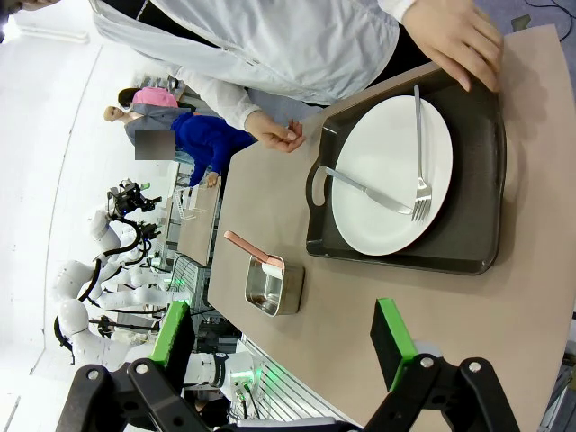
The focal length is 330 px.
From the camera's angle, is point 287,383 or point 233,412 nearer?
point 287,383

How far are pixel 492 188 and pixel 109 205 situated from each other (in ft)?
4.101

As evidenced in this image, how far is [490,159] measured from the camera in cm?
35.0

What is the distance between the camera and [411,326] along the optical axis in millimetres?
420

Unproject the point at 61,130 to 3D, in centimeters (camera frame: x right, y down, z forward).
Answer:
(-333.9, -133.7, 385.8)

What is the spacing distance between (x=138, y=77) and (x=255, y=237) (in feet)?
15.790

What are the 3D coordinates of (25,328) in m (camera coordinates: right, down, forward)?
(-3.774, 1.525, 3.408)

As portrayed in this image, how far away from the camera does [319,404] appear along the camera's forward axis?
766 millimetres

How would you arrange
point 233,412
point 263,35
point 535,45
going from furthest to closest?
point 233,412, point 263,35, point 535,45

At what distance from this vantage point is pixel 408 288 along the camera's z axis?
0.441 meters

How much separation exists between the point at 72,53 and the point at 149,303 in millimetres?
4510

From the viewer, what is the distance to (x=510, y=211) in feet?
1.056

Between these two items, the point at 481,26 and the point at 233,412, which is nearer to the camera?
the point at 481,26

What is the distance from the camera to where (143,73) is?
14.792 feet

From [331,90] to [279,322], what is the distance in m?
0.536

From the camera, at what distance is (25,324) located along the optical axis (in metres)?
3.416

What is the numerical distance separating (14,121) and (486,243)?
554.2 cm

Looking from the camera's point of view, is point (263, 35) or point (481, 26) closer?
point (481, 26)

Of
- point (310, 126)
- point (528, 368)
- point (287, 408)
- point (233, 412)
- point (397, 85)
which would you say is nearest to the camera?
point (528, 368)

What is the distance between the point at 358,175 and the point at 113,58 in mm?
5361

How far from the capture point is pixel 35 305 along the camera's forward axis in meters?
3.537

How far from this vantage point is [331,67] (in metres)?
0.594

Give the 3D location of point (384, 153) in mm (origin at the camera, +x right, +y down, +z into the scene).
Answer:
(159, -113, 518)
